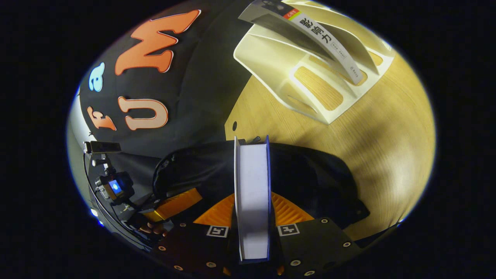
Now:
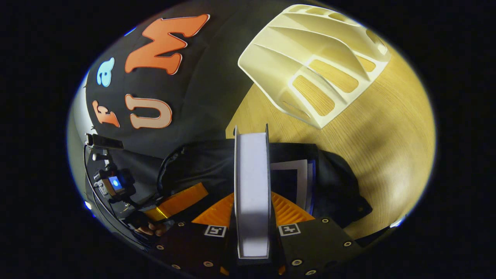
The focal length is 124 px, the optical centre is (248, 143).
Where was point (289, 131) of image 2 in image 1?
[292, 126]
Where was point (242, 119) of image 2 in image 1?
[241, 113]
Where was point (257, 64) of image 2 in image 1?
[254, 56]
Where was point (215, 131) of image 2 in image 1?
[214, 126]
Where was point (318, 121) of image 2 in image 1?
[325, 116]
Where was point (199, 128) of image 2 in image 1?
[197, 124]
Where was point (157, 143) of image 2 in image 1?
[156, 143]
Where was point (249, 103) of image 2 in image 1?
[248, 96]
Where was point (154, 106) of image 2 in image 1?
[149, 106]
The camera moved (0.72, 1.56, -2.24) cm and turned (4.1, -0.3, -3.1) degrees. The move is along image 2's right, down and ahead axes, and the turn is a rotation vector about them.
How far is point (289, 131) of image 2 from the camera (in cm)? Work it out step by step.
Match in image 1: (292, 126)
Lens distortion: small
With the camera's turn undone = (292, 126) rotated by (-4.1, 0.3, 3.1) degrees = (293, 137)
Parallax in y = 137 - 131 = 6 px, too small to triangulate
Depth ≈ 32.1 cm
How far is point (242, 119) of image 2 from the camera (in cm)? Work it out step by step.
Match in image 1: (241, 113)
Lens distortion: small
With the camera's turn undone = (241, 113) rotated by (-4.1, 0.3, 3.1) degrees = (243, 122)
Parallax in y = 122 - 119 = 3 px, too small to triangulate
Depth ≈ 61.8 cm
